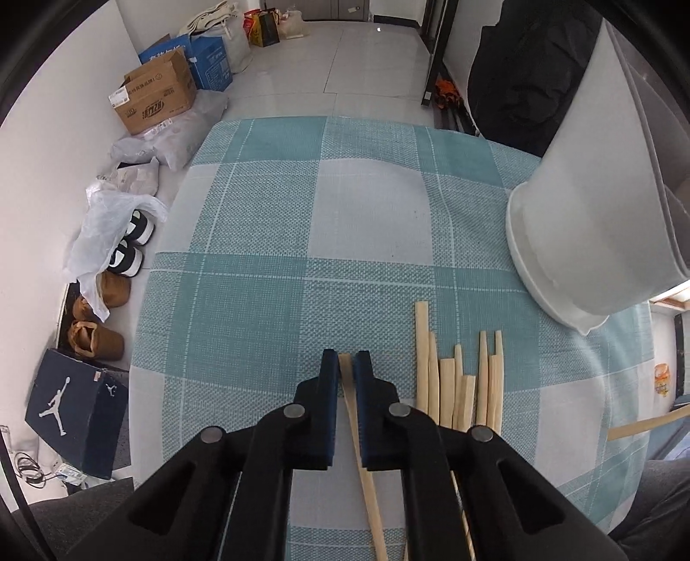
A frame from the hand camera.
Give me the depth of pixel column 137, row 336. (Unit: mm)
122 millimeters
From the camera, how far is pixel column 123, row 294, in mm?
533 millimeters
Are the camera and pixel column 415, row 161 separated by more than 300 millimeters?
no
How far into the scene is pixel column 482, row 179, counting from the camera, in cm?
17 centimeters
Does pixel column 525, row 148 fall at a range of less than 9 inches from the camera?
no
